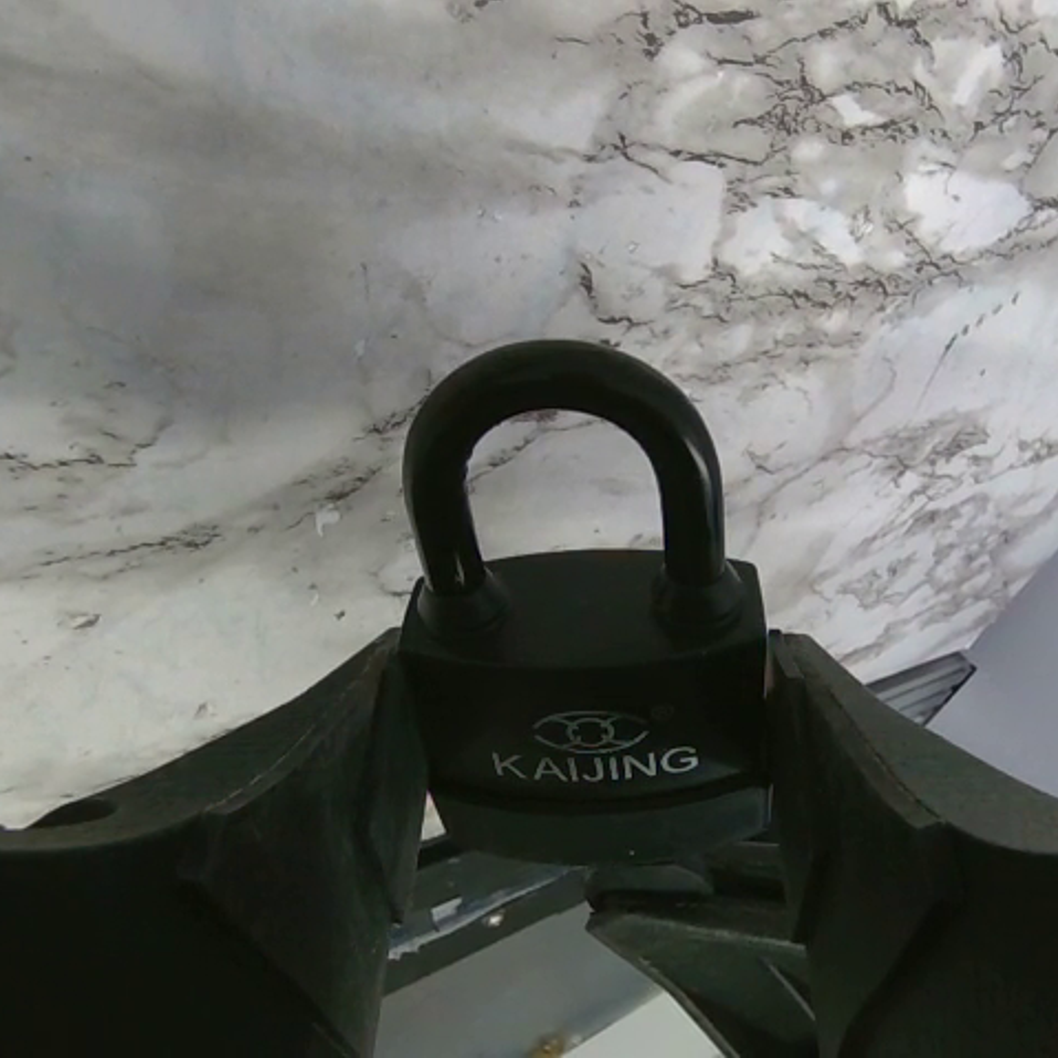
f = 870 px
Side to side, the width of the black padlock at column 586, row 683 is about 2.0 inches.
The black padlock at column 586, row 683 sits 4.6 inches from the camera.
The distance between the camera and the curved shackle at column 537, row 374 comes out to 4.0 inches.
